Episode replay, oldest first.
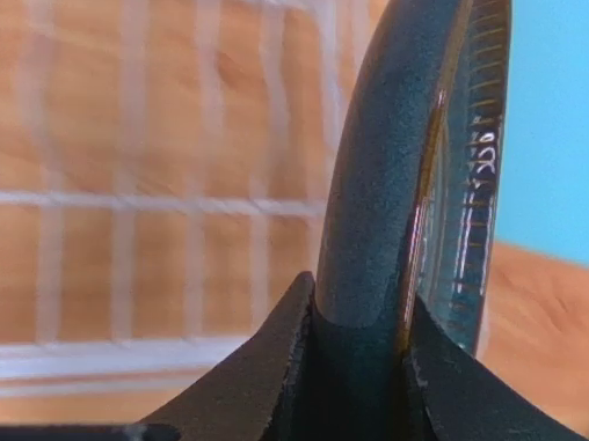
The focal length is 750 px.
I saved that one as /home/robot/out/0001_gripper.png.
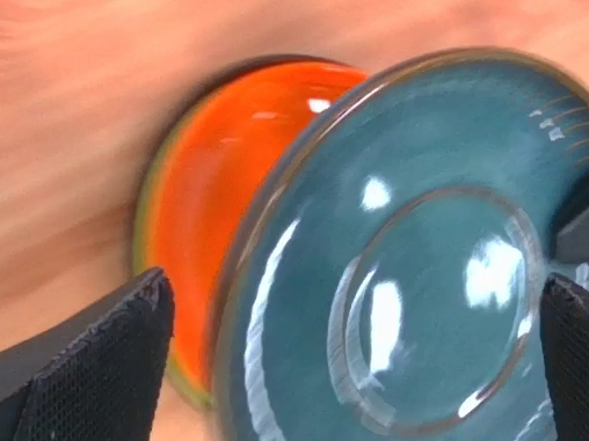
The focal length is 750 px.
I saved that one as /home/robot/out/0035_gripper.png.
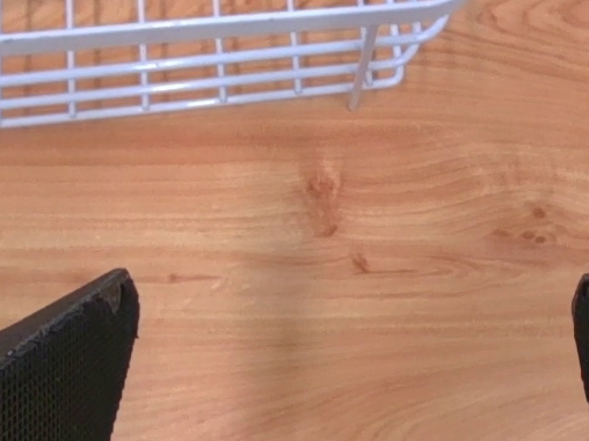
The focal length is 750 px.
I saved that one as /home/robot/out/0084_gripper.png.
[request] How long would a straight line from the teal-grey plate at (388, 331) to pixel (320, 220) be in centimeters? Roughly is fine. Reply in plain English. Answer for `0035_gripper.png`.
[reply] They're about 4 cm apart.
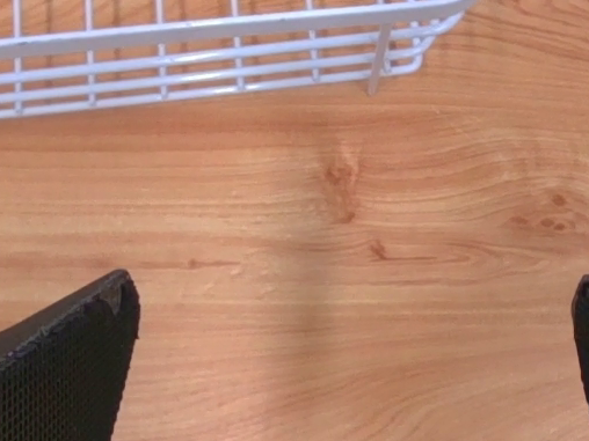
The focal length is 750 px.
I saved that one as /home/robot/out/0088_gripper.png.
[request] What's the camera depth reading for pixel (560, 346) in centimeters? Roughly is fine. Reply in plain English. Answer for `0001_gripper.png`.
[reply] It's roughly 44 cm from the lens.
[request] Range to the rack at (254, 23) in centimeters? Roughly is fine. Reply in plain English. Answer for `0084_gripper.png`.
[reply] It's about 21 cm away.
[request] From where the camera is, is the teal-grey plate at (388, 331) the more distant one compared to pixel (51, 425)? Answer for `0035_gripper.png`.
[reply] Yes
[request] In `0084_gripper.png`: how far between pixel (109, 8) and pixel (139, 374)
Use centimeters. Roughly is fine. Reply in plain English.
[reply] I'd say 16 cm.
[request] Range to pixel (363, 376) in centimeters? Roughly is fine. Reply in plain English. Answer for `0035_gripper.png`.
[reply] Roughly 19 cm.
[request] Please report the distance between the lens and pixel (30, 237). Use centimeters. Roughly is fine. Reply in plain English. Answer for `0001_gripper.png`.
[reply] Pixel (30, 237) sits about 34 cm away.
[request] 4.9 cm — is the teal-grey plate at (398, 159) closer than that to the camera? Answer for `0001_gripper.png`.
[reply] No
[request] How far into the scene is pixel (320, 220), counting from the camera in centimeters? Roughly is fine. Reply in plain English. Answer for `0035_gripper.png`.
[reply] Estimated at 17 cm.
